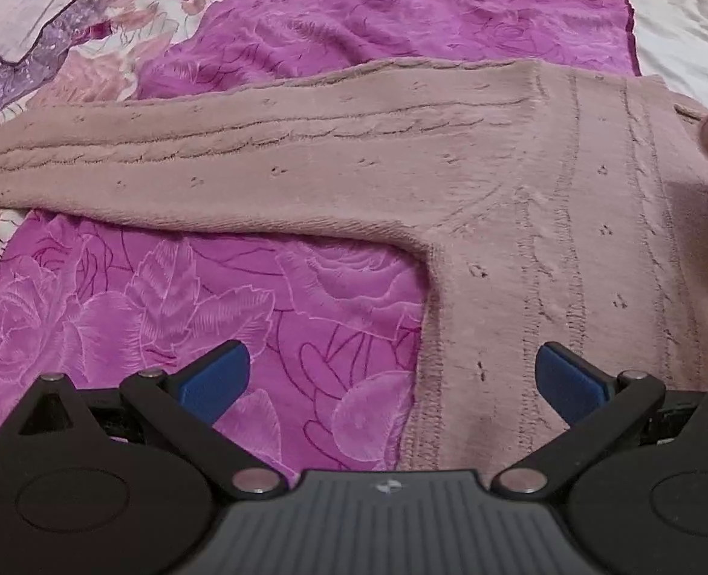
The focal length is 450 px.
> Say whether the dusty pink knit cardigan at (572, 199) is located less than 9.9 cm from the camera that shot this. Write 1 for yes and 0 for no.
0
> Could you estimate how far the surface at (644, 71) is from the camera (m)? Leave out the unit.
0.328
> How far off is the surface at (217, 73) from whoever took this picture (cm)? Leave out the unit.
30.5
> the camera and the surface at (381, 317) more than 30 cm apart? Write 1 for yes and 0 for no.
0
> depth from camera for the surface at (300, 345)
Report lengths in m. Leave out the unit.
0.196
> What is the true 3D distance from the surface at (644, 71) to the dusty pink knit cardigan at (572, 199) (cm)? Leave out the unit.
23.0
